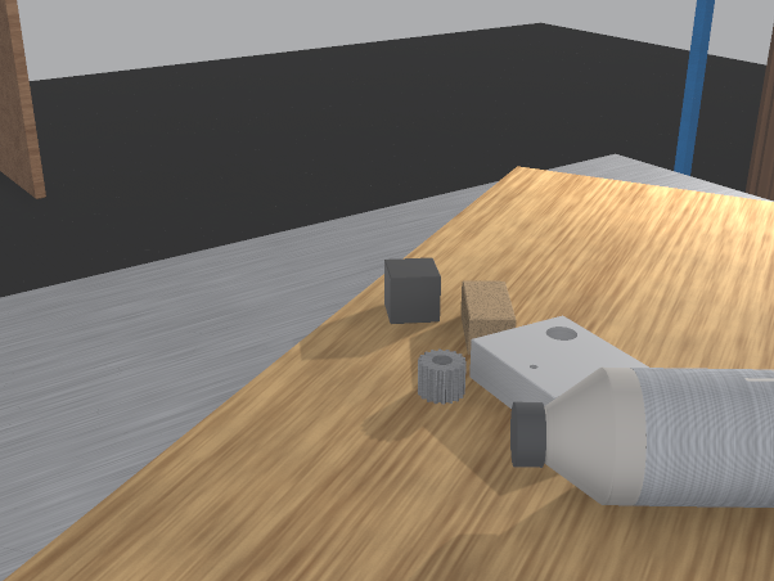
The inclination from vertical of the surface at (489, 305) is 90°.
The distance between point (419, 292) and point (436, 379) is 10.2 cm.
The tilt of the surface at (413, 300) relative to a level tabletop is 90°.
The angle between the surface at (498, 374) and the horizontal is 90°.
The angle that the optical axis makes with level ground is 24°.
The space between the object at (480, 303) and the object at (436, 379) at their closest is 3.5 cm.
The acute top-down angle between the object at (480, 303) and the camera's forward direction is 0°.
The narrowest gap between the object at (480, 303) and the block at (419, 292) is 1.4 cm.
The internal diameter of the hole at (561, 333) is 1.8 cm.
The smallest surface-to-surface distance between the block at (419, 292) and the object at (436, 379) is 7.6 cm.
